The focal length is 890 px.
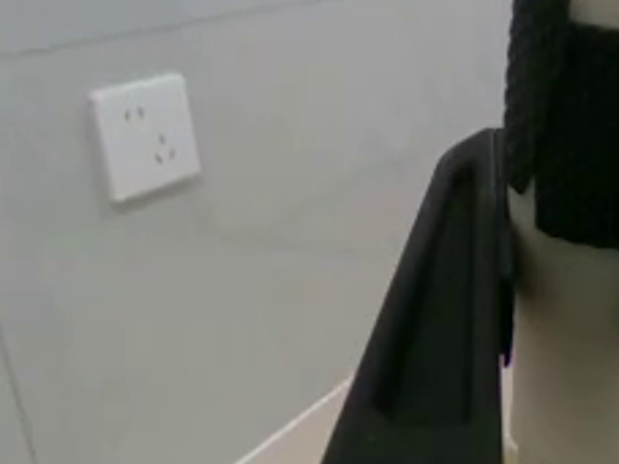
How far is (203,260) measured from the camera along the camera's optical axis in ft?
2.287

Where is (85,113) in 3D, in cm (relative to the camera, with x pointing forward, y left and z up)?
(60.3, 13.6, 7.4)

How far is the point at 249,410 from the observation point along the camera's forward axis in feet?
2.529

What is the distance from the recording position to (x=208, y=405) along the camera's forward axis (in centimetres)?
72.8

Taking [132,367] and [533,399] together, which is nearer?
[533,399]

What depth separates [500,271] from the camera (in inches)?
3.83

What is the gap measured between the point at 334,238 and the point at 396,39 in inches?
7.94

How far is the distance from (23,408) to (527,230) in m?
0.549

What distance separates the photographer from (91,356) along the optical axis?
0.634m

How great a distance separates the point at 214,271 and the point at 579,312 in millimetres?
612

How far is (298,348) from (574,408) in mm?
708

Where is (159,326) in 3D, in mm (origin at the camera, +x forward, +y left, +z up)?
(675, 103, -68)

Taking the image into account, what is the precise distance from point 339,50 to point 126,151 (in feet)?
0.798

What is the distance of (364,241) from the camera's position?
0.863m

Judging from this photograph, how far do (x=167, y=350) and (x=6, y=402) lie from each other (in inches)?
4.76

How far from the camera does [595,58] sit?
0.273 feet

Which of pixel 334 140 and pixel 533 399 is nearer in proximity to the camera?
pixel 533 399

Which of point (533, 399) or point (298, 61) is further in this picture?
point (298, 61)

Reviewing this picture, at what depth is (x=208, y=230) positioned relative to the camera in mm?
694

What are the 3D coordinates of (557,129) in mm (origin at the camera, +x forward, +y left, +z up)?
(90, -25, 11)

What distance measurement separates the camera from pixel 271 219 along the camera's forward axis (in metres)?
0.748
